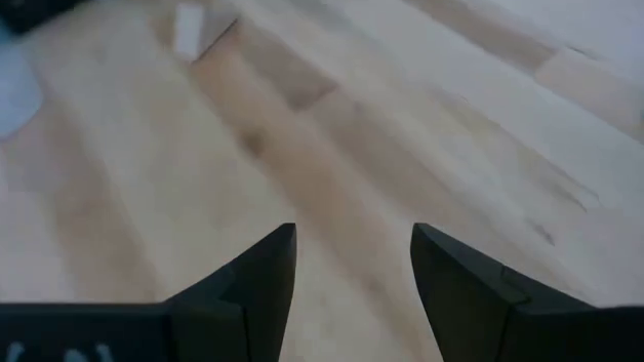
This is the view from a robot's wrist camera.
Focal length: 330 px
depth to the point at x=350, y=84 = 23.6 cm.
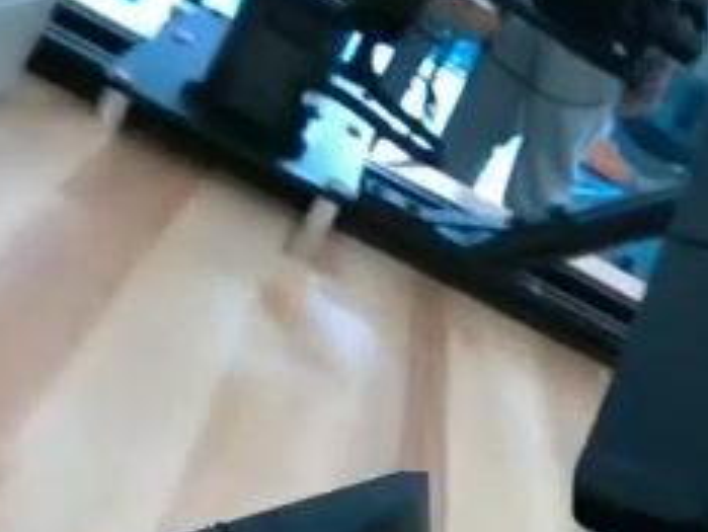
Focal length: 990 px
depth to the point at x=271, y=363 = 37.0 cm.
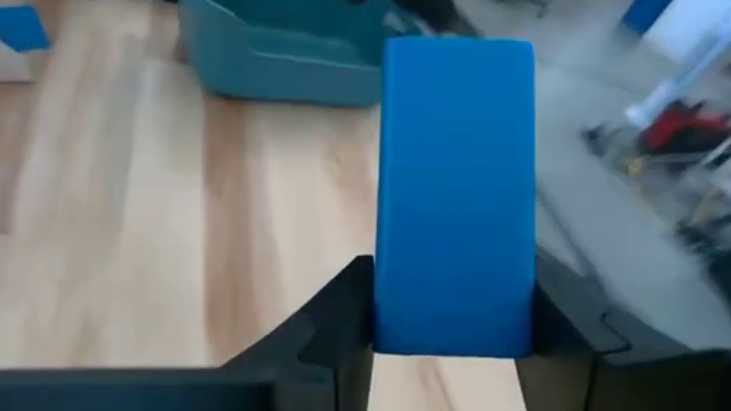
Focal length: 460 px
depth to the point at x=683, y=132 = 276.6 cm.
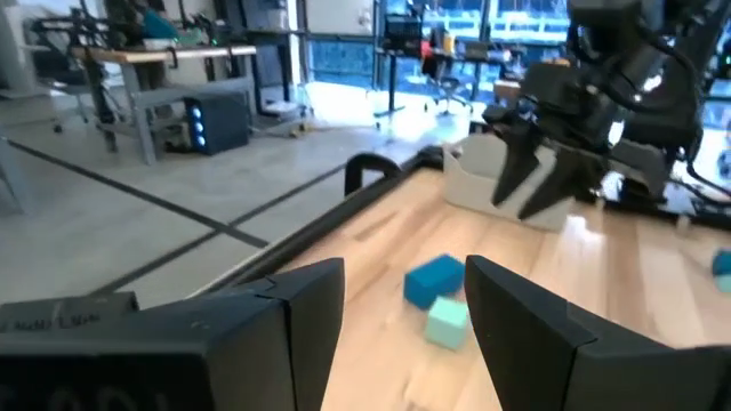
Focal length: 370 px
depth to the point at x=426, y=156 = 72.3 cm.
